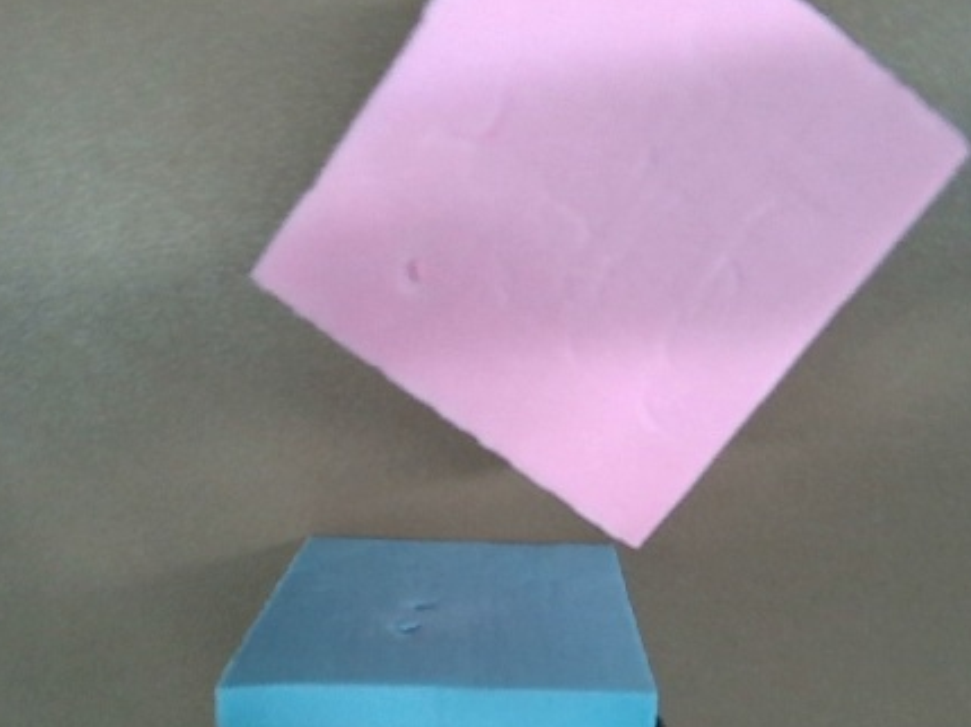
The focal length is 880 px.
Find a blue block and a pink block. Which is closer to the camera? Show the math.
Blue block: pixel (436, 705), depth ≈ 12.1 cm
Pink block: pixel (622, 174), depth ≈ 9.9 cm
Comparison: 9.9 < 12.1
Closer: pink block
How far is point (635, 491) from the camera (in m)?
0.11
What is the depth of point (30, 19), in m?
0.15
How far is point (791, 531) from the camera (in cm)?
17.4
